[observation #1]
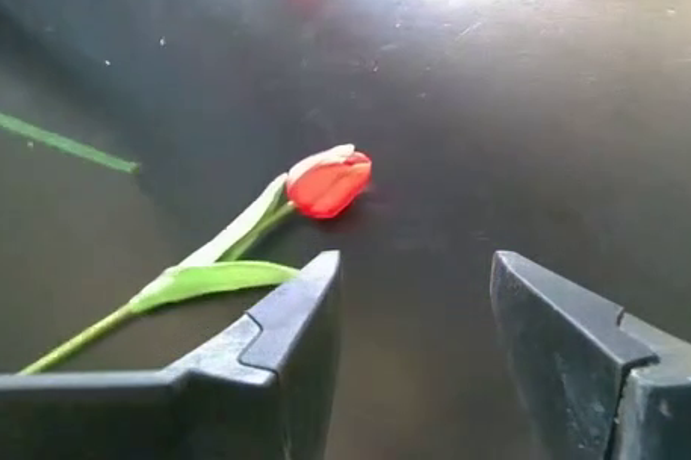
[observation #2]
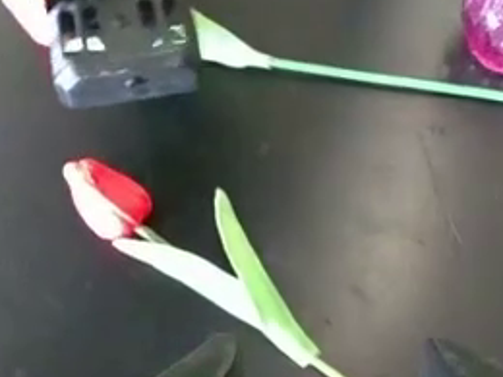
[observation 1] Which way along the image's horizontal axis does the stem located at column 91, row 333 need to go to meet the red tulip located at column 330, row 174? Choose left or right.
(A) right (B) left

A

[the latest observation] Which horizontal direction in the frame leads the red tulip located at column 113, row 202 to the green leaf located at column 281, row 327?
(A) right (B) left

A

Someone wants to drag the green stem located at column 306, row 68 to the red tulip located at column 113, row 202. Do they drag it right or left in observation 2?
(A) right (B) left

B

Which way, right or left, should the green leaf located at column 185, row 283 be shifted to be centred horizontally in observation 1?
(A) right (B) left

A

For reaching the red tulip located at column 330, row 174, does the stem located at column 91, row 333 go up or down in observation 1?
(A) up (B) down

A

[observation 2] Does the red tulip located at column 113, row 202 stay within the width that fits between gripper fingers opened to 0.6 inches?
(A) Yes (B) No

B

